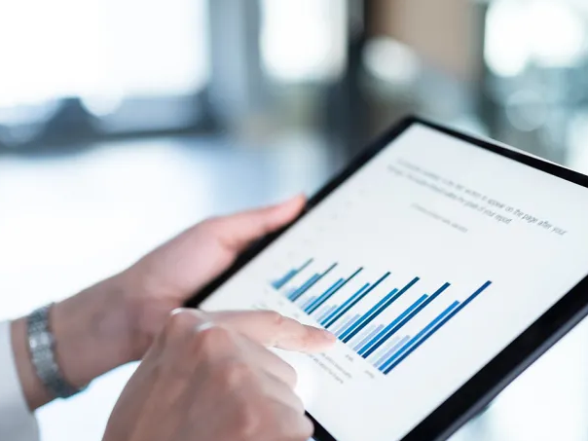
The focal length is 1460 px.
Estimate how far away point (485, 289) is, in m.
0.723
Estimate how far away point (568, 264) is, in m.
0.707
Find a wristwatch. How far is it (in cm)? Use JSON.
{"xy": [46, 354], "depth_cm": 86.1}
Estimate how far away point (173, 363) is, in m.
0.648
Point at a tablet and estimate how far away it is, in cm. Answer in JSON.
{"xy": [435, 284], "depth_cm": 74.3}
